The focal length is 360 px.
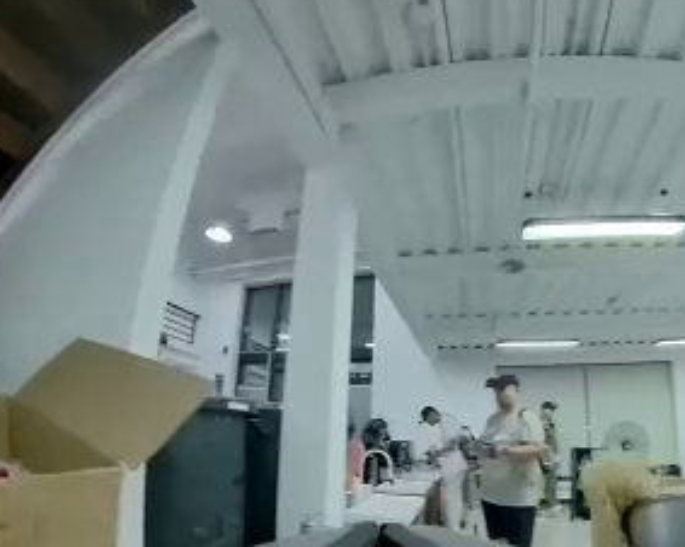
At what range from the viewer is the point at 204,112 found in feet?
4.109

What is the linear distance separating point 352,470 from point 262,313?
8.769ft

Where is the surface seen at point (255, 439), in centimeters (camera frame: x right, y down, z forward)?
(-37.6, 68.0, 140.7)

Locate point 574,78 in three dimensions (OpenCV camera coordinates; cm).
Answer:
(99.6, -91.1, 140.7)

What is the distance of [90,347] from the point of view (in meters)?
0.882

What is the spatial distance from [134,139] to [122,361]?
859 mm

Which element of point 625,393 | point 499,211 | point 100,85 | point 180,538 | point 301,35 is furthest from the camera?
point 625,393

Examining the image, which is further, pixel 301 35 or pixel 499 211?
pixel 499 211

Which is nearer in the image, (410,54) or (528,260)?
(410,54)

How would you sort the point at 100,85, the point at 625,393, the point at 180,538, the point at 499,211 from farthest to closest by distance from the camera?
the point at 625,393, the point at 499,211, the point at 100,85, the point at 180,538

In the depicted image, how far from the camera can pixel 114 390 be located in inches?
28.27

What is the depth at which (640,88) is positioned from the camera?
1302mm

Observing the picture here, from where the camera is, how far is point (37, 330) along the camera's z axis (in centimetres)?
103.9

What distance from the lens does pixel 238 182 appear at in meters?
2.791

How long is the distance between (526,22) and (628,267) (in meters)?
2.161

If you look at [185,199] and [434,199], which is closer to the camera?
[185,199]

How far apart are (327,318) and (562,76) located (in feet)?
4.974

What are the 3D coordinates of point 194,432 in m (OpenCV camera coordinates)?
(-0.497, 0.504, 1.090)

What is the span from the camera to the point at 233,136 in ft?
7.885

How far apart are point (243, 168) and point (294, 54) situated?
130.6cm

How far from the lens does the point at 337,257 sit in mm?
1714

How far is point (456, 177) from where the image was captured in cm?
231.0

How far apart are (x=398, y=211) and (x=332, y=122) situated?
1.010 meters
